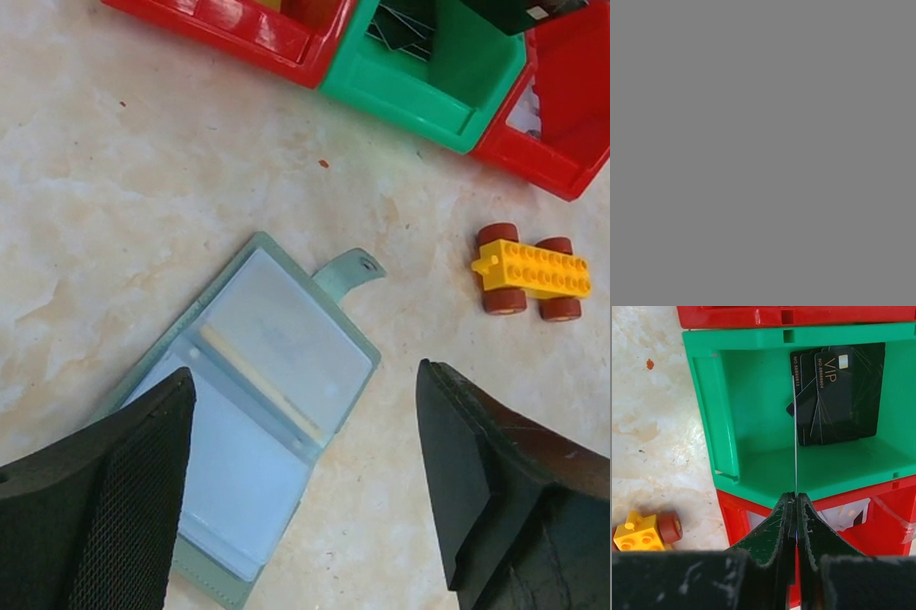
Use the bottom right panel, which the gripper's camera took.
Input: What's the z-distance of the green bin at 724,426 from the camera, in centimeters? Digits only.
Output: 20.2
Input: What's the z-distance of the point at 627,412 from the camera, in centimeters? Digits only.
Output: 22.9
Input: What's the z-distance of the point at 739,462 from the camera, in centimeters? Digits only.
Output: 21.9
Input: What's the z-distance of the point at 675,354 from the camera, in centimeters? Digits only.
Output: 21.8
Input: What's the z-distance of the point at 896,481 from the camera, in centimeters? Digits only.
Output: 22.0
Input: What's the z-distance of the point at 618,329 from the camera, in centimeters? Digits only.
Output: 20.4
